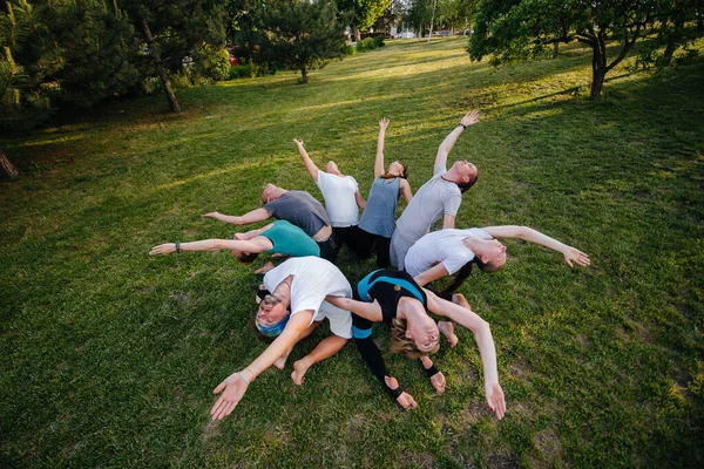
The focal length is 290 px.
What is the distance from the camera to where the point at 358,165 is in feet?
25.5

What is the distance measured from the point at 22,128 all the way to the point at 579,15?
14.8m

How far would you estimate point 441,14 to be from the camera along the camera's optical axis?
4169 centimetres

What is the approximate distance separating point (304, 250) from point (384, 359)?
162 centimetres

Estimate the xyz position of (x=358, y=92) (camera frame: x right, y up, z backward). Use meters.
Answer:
(0.34, 7.57, -15.41)

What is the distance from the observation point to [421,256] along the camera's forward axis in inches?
132

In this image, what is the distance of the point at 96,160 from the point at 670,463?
13.5 meters

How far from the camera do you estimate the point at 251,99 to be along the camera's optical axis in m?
15.6

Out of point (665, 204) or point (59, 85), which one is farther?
point (59, 85)

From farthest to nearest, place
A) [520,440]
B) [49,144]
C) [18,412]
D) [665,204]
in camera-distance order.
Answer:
[49,144] → [665,204] → [18,412] → [520,440]

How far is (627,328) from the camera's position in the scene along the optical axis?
3.46 m

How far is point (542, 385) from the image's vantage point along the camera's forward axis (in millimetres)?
3027

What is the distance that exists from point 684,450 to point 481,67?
19.9 m

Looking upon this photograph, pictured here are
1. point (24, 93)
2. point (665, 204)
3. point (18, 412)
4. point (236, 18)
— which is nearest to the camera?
point (18, 412)

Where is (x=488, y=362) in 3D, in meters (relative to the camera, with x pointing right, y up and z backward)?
(1.14, -1.07, -2.42)

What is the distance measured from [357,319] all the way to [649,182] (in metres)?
6.70

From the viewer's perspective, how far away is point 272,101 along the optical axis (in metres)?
15.0

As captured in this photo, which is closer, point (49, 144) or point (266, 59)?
point (49, 144)

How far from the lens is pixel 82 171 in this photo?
8.59 metres

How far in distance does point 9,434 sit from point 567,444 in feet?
17.9

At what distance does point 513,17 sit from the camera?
9.16 m

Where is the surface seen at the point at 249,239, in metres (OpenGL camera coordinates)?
(-1.23, -0.06, -3.48)
